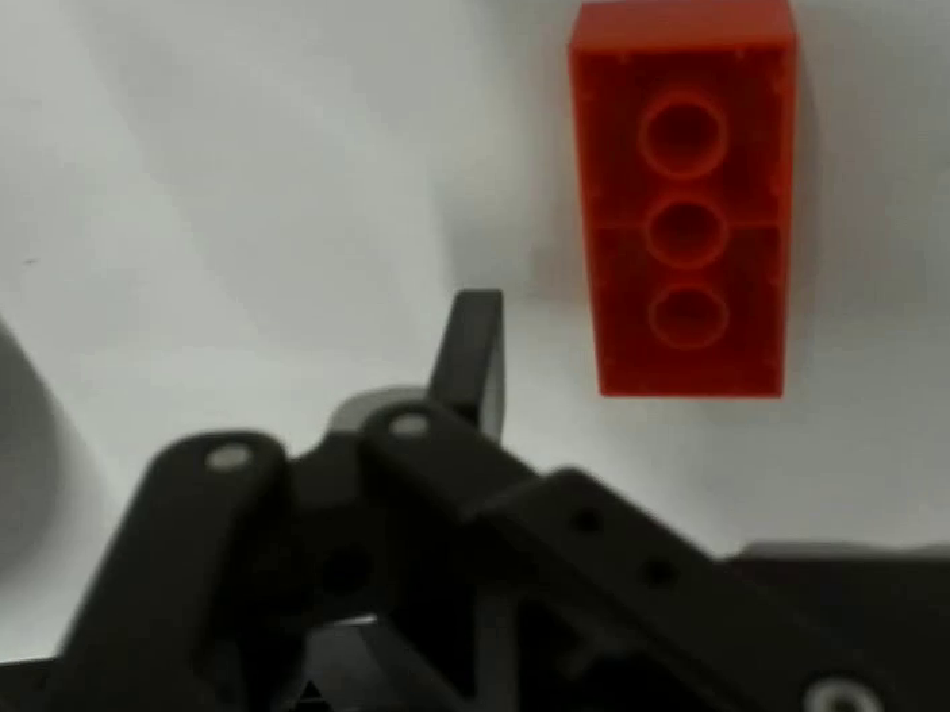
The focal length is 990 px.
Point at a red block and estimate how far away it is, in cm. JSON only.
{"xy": [681, 62], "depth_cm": 14.9}
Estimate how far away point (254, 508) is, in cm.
9.9
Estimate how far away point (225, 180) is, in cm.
18.6
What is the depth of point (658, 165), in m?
0.15
